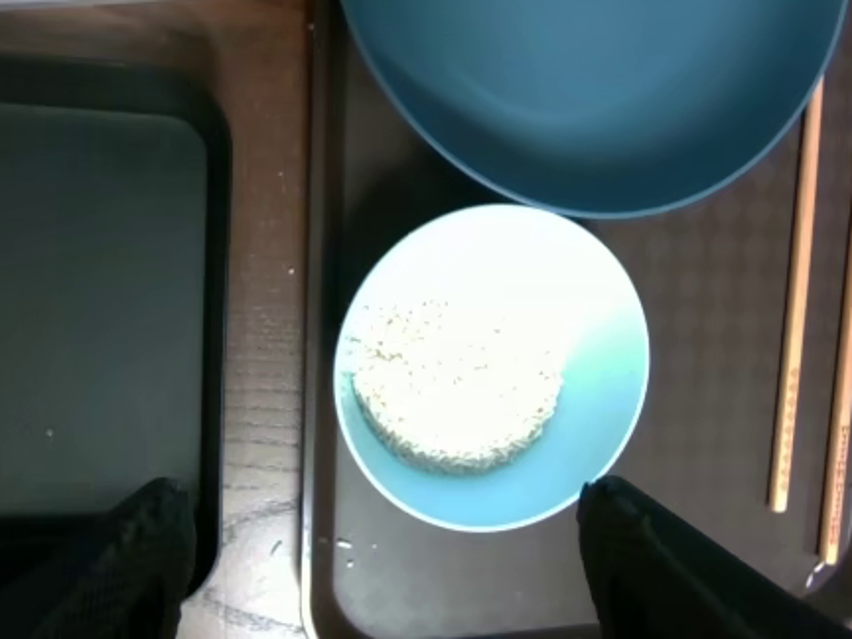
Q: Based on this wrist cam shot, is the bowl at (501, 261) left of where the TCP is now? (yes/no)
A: No.
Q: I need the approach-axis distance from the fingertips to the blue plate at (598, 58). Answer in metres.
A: 0.216 metres.
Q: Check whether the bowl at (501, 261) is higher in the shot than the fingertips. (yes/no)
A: Yes.
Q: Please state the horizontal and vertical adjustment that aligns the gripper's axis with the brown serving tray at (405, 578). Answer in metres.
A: 0.011 metres right; 0.168 metres down.
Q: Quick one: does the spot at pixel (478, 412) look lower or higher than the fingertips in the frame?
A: Higher.
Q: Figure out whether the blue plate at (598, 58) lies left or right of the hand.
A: Right.
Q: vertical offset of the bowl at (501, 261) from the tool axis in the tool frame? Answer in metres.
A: 0.031 metres down.
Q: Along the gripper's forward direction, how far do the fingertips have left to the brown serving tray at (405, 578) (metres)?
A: 0.125 metres.
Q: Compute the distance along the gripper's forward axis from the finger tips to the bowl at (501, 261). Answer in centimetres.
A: 16.2 centimetres.
